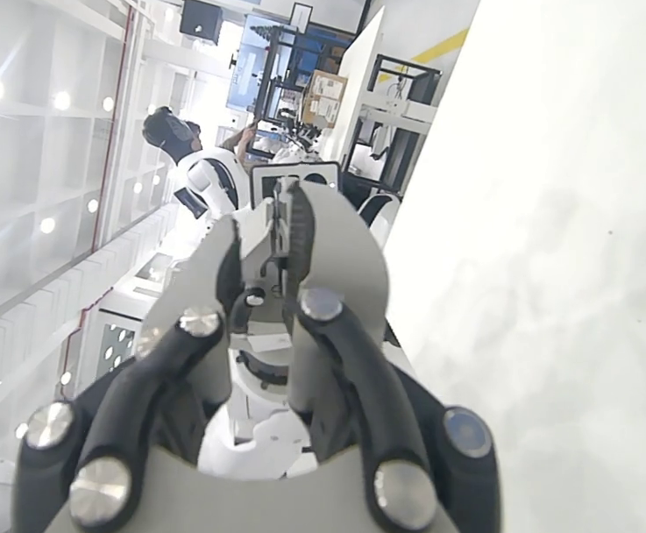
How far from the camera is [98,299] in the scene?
6199mm

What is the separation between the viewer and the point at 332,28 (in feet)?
12.846

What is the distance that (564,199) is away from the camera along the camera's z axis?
0.296 metres

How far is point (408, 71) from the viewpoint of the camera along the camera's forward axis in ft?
7.221

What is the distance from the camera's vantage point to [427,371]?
16.56 inches

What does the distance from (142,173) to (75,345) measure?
3138mm

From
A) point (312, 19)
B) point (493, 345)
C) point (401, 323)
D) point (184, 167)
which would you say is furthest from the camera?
point (312, 19)

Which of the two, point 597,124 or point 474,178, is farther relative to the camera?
point 474,178

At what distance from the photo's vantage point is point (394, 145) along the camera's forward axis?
222.5cm

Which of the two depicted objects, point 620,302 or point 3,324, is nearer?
point 620,302

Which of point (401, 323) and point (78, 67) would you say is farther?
point (78, 67)

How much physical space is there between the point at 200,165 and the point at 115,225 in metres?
5.809

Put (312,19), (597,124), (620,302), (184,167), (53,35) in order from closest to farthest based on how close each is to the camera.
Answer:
(620,302)
(597,124)
(184,167)
(312,19)
(53,35)

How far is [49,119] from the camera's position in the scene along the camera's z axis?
481.2 centimetres

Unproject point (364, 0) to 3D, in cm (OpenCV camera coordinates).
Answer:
(44.2, -278.1, 388.3)

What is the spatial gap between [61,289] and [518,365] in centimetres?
644.7

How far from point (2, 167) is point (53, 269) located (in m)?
1.836

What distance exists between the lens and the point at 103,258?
5886 mm

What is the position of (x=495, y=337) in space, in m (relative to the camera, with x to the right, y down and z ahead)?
(0.131, 0.050, 0.336)

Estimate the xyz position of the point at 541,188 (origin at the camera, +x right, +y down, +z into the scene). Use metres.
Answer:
(0.163, -0.063, 0.320)

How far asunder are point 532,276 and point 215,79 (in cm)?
666.7

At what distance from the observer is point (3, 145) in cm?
433.7

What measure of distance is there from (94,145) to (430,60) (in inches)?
224.11
